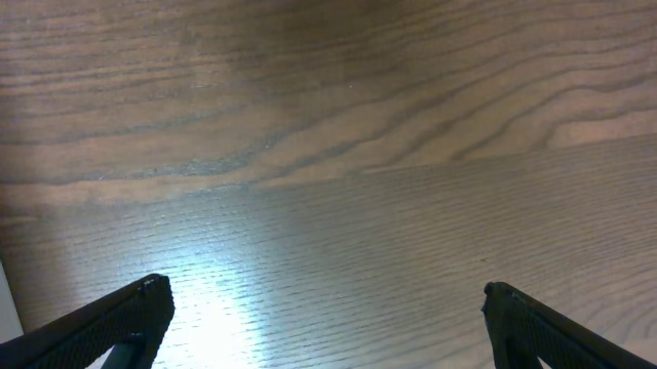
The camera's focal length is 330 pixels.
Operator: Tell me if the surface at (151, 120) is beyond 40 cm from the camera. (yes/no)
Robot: no
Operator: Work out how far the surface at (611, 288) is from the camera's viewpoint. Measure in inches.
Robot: About 11.1 in.
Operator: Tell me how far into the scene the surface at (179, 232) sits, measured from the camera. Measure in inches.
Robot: It's roughly 8.9 in from the lens.
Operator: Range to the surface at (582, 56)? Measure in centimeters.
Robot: Looks like 24.9 cm.
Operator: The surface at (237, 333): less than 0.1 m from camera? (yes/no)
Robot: no
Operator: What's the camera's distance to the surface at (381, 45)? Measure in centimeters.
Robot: Its depth is about 22.8 cm.
